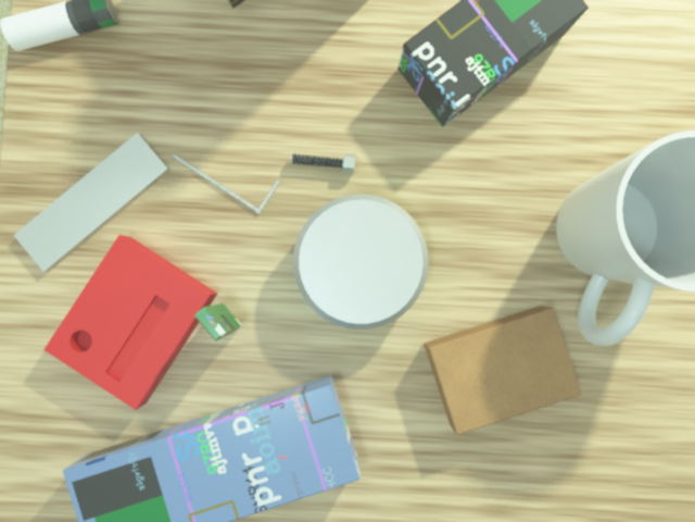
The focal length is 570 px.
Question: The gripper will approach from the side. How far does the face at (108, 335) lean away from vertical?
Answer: 90°

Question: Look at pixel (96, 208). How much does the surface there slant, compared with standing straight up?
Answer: 90°

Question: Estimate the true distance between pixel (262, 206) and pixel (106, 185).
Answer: 10.5cm

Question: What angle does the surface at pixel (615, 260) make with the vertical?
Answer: 3°

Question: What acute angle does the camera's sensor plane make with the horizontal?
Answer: 2°

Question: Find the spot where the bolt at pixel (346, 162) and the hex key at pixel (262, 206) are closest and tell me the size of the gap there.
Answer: 1.4cm

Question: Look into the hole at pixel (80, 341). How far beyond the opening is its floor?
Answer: 1.1cm

